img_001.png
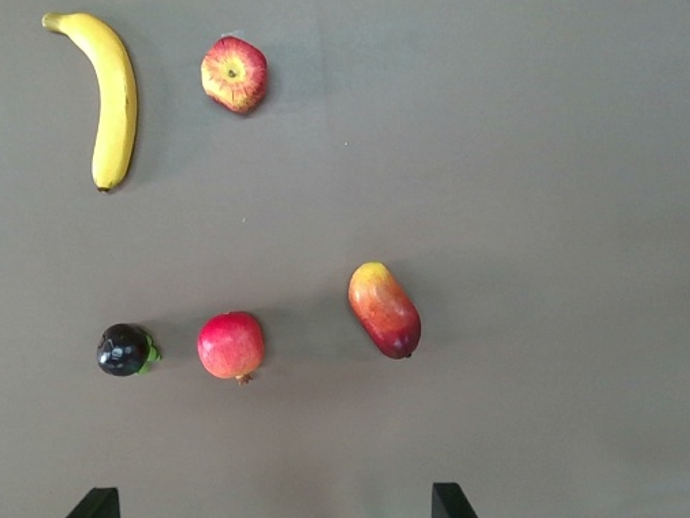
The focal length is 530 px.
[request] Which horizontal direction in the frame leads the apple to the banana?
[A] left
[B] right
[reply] A
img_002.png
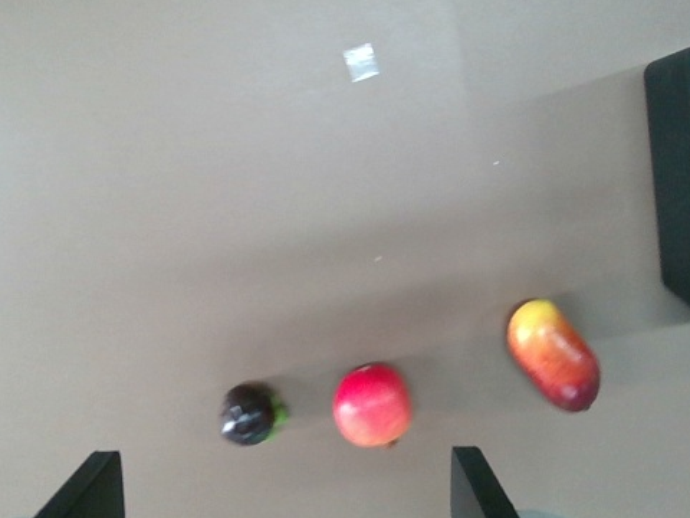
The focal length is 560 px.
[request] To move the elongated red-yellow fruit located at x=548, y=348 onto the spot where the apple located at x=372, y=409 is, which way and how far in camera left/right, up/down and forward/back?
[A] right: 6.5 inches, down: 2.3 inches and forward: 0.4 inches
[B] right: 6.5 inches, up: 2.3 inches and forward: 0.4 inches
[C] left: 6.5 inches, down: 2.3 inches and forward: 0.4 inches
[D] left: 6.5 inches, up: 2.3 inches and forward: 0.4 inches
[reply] C
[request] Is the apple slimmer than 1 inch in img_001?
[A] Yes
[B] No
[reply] B
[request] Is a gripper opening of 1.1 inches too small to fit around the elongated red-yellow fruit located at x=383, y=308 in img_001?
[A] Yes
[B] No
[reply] A
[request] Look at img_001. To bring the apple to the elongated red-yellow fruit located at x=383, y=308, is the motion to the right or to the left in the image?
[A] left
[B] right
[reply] B
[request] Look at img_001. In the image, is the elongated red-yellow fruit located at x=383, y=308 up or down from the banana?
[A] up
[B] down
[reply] B
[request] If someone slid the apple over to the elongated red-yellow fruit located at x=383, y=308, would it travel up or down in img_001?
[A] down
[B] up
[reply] A
